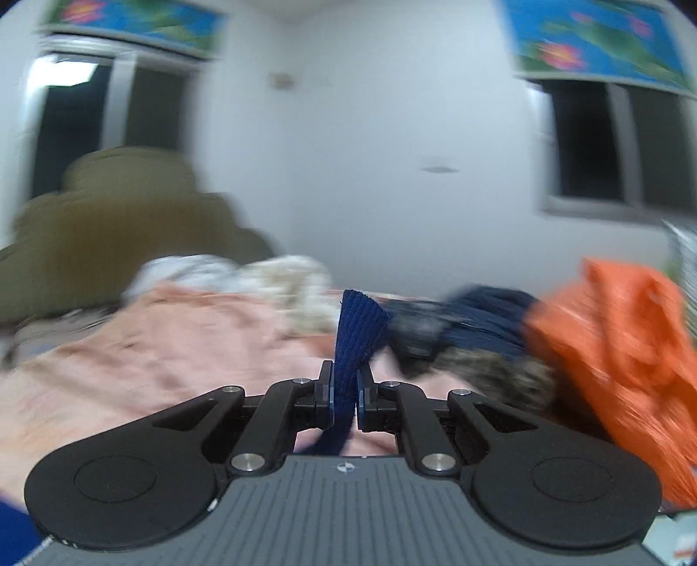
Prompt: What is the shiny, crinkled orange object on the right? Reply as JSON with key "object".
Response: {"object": "plastic bag"}

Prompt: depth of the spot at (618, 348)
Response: It's 0.8 feet away.

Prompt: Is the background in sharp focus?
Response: No, the background looks blurry.

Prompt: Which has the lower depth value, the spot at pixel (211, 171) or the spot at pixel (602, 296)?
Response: It's the spot at pixel (602, 296).

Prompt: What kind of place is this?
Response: It is an indoor room with pale walls and windows, and it looks like a bedroom.

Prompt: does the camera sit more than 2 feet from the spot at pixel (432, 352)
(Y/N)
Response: N

